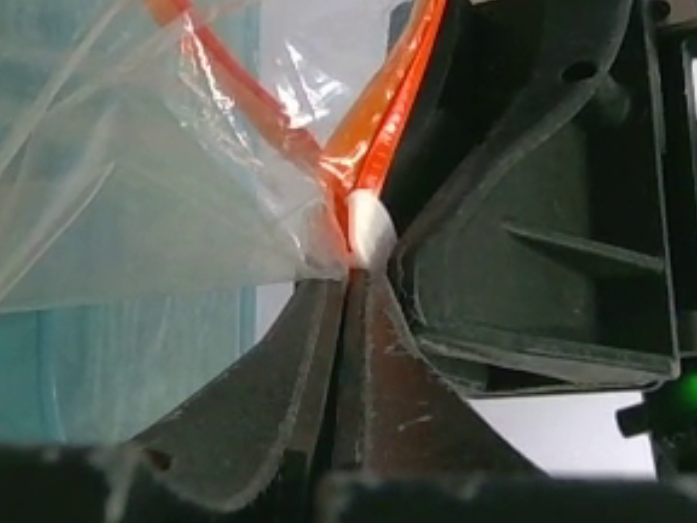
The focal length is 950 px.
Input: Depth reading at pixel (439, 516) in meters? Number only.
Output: 0.033
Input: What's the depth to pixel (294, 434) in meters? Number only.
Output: 0.085
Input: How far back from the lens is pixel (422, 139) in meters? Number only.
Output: 0.205
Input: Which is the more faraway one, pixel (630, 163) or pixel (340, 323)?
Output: pixel (630, 163)
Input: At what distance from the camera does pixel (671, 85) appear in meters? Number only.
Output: 0.223
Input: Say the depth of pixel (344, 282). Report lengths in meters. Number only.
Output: 0.142
